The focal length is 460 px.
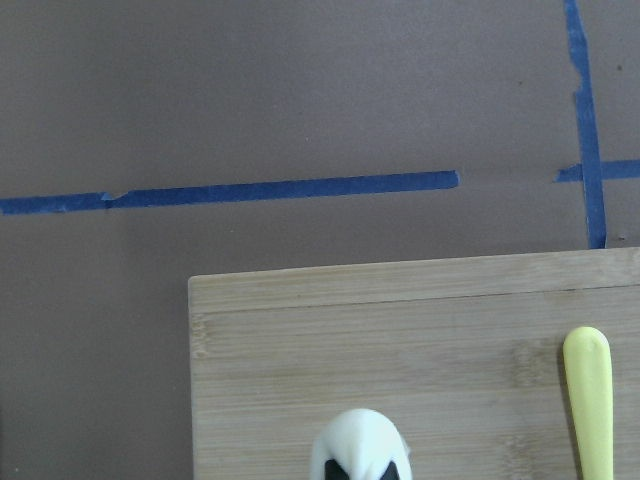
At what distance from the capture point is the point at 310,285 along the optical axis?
0.238m

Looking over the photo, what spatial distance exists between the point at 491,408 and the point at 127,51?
0.281 m

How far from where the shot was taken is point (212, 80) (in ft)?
0.881

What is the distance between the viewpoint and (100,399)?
25.4 centimetres

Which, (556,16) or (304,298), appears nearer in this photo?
(304,298)

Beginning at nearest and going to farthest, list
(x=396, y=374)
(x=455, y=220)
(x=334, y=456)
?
1. (x=334, y=456)
2. (x=396, y=374)
3. (x=455, y=220)

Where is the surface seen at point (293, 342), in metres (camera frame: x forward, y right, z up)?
(0.235, -0.014, -0.053)

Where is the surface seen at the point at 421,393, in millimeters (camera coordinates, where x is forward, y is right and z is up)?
(230, 50, -77)

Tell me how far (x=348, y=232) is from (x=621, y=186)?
0.151 m

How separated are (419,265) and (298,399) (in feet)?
0.299

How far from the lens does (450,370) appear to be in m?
0.230

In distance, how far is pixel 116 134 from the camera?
26.8cm

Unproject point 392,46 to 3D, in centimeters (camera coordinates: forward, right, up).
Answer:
(26.6, 4.1, 11.0)

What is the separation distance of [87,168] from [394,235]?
180 millimetres

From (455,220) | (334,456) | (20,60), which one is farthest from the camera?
(20,60)

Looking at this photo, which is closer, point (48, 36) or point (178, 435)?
point (178, 435)

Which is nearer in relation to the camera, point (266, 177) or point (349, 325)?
point (349, 325)

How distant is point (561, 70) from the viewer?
0.852 ft

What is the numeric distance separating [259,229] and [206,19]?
0.129 meters

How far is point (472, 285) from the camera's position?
0.769 ft

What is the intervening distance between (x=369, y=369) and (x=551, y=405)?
3.55 inches

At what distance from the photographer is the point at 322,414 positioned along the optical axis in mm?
231

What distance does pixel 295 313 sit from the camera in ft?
0.777
